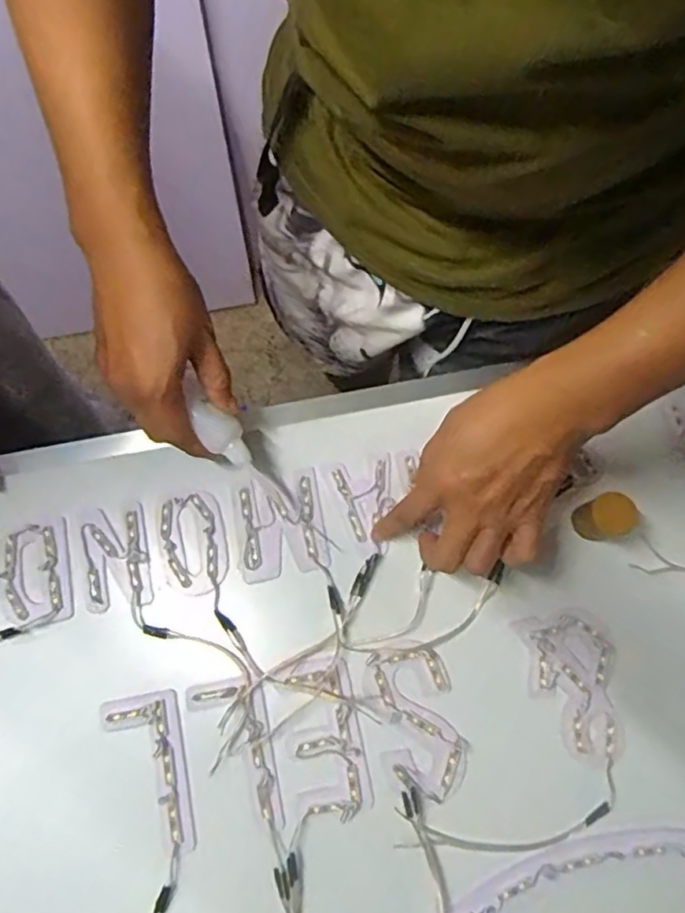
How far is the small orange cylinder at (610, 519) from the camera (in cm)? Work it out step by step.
Opposite edges: (570, 517), (641, 517)
True span: about 5.4 cm
Apparent span = 641 - 570 = 71 px
Focal length: about 630 px
Depth = focal length * true span / apparent span = 630 * 5.4 / 71 = 47.9 cm
